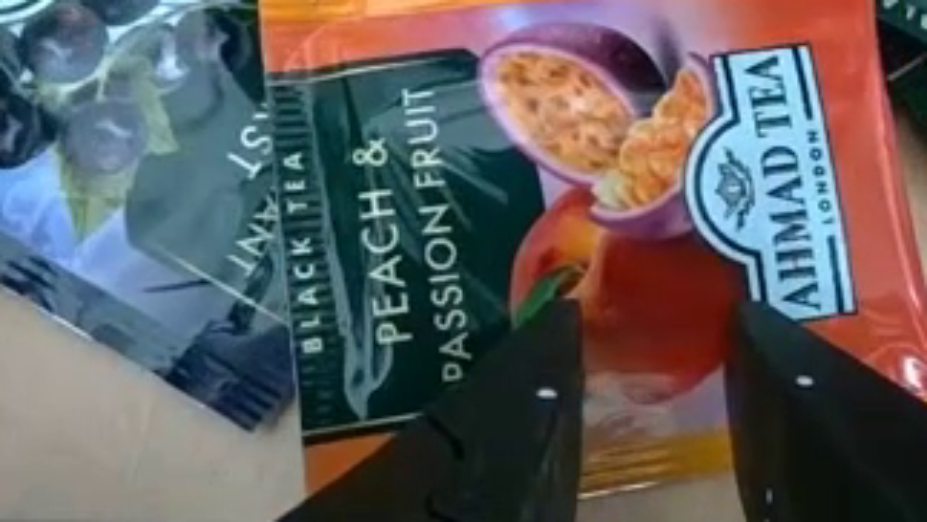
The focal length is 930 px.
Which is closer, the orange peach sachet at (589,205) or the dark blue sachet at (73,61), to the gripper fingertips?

orange peach sachet

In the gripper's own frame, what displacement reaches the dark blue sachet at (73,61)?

left: 6.5 cm; up: 3.2 cm; forward: 1.0 cm

